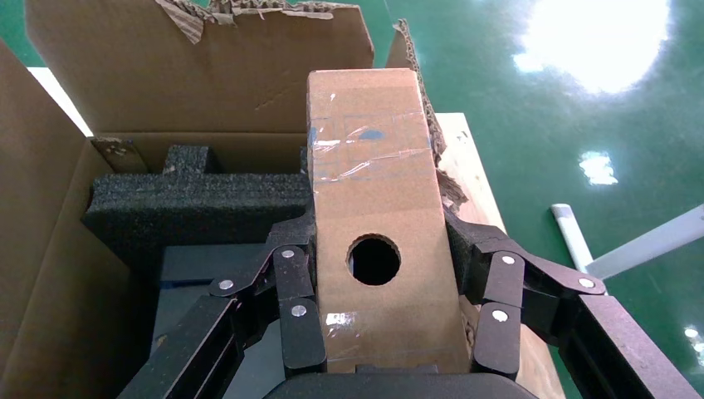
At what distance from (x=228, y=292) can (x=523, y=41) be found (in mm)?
1955

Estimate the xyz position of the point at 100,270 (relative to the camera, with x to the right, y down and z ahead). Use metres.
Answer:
(-0.263, 0.070, 0.373)

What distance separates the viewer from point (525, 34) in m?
1.718

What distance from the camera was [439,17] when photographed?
65.96 inches

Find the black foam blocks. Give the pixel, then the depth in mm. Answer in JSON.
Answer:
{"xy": [192, 207], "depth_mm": 348}

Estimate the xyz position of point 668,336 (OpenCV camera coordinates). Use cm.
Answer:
(96.9, 40.9, 110.6)

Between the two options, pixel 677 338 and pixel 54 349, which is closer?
pixel 54 349

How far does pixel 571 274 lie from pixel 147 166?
442mm

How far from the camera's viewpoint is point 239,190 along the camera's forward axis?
14.13 inches

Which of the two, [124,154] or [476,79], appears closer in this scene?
[124,154]

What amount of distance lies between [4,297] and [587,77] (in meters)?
2.009

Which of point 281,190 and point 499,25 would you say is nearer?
point 281,190

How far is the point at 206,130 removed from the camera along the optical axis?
384 millimetres

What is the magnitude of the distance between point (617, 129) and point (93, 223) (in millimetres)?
1821

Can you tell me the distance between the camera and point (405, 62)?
0.936 feet

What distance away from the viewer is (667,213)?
1.354 metres

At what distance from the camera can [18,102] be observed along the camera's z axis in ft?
0.902

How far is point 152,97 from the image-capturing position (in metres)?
0.342

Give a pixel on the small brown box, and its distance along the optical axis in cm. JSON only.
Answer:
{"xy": [374, 191], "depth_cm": 14.1}

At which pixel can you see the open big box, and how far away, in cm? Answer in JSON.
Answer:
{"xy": [208, 66], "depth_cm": 32.0}
